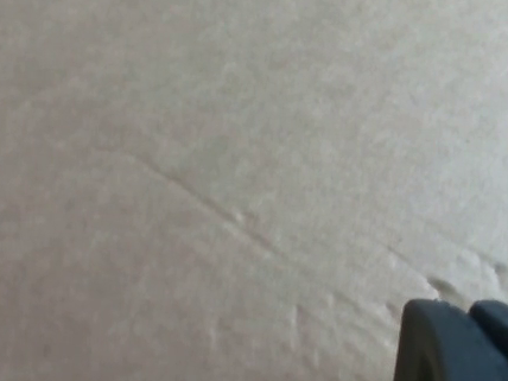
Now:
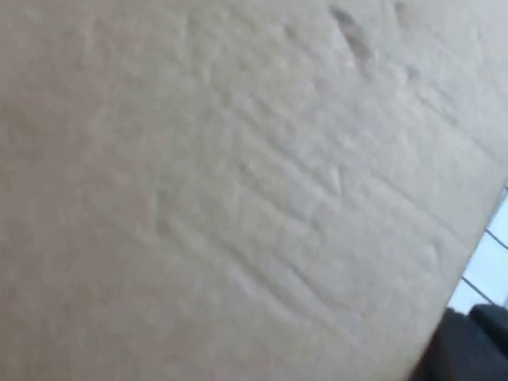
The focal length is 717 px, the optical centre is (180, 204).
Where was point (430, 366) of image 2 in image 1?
on the gripper
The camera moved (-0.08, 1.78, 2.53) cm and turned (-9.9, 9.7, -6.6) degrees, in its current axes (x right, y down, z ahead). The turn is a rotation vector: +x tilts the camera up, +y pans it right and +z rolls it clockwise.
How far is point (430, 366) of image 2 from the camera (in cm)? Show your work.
Match in image 1: it moves with the camera, so can't triangulate
Depth ≈ 9.7 cm
